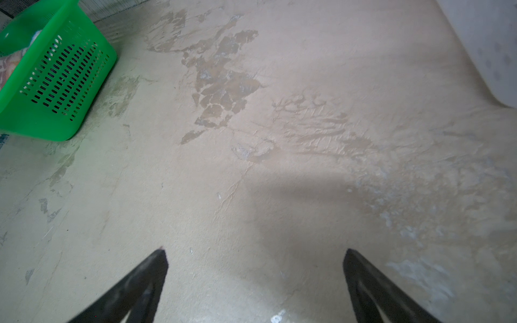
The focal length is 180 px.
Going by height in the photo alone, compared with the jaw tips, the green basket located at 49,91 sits higher.
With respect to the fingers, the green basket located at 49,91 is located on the left.
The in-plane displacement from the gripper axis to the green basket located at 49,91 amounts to 307 mm left and 50 mm up.
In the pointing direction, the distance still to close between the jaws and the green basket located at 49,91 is 229 mm.
